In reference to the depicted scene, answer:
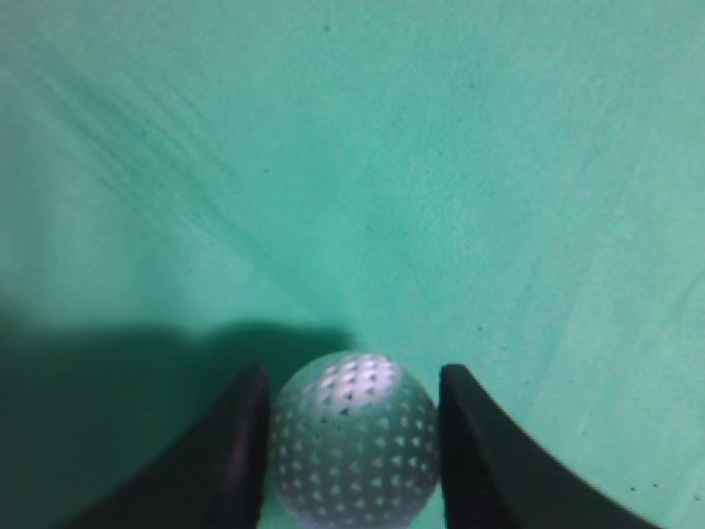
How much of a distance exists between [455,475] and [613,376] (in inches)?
3.22

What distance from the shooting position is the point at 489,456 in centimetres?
8.1

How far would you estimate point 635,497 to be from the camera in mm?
157

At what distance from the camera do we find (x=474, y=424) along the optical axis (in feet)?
0.294

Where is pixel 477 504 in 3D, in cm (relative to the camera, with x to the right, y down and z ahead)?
(2.0, 4.1, 8.7)

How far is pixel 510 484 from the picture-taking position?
7.4cm

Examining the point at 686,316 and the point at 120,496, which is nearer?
the point at 120,496

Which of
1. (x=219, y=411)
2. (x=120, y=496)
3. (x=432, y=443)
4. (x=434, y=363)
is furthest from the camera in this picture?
(x=434, y=363)

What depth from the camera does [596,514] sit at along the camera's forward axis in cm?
6.6

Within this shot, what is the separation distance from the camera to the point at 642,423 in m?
0.161

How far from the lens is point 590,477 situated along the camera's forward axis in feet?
0.513

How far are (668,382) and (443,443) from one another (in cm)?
9.1

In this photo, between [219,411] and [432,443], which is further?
[432,443]

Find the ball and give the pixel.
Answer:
[354, 435]

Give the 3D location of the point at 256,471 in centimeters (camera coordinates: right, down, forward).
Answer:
(-1.8, 4.2, 10.0)

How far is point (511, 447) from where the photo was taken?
0.272ft

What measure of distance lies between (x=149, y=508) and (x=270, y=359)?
8.0 cm

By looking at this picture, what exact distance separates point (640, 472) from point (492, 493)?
110 mm
